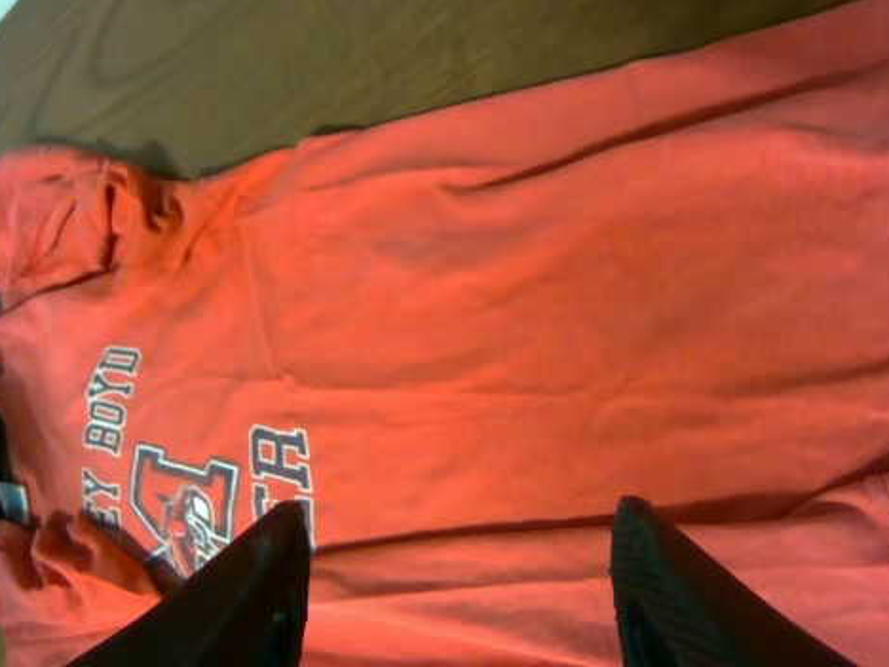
Distance from the claw tips to the orange-red garment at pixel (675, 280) is estimated at 20 cm.
